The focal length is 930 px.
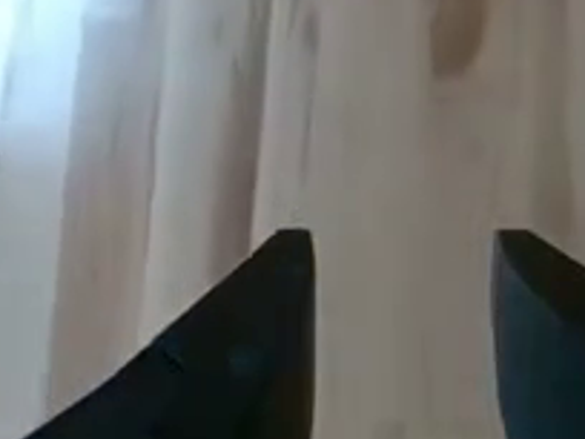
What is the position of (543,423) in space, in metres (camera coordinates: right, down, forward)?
(0.023, 0.019, 0.087)

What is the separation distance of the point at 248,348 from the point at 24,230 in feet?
0.955

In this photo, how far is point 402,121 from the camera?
255 millimetres

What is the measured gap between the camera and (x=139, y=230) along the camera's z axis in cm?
31.4

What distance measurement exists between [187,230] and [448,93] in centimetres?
10.0

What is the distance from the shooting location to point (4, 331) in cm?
35.4

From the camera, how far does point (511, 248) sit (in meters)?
0.099

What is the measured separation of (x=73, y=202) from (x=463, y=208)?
0.153 m

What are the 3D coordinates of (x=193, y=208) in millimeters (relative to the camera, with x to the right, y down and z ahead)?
(-31, -4, 300)

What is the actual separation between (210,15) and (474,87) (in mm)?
100

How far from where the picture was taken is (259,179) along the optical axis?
28.5 cm

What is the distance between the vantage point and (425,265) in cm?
24.9

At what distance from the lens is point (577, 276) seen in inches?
3.54

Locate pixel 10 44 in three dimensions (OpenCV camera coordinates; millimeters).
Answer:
(-111, -69, 364)

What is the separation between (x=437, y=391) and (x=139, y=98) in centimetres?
14.4

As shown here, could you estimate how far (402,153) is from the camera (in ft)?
0.836

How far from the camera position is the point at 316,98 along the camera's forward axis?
27.4cm

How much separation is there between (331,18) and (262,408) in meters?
0.218
